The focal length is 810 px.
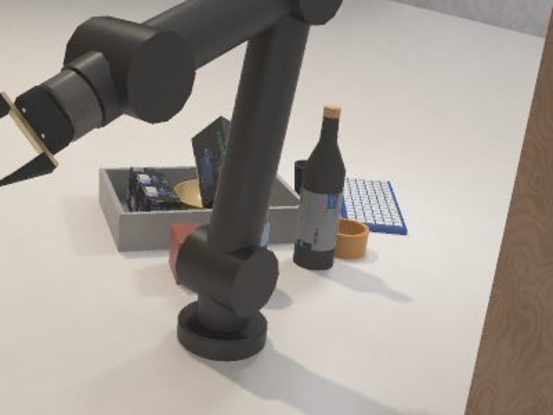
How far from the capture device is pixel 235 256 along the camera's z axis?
3.741 ft

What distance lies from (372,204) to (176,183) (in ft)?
1.429

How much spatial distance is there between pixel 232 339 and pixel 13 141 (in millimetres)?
1116

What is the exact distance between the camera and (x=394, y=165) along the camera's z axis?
7.043 feet

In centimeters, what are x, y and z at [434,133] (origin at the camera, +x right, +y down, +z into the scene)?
(47.2, -22.3, 248.0)

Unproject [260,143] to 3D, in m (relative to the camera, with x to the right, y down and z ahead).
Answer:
(-0.022, -0.089, 1.117)

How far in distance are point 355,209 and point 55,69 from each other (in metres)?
1.525

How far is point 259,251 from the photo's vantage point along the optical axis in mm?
1148

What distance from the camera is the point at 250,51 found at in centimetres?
110.6

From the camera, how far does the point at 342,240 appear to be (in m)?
1.547

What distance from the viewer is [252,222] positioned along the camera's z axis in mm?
1146

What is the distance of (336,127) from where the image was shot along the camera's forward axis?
1430mm

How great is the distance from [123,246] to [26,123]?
26.40 inches

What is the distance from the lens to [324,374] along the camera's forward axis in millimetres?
1181

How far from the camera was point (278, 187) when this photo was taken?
5.664 ft

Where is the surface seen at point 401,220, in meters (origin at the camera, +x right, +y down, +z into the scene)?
(0.262, 0.027, 1.742)
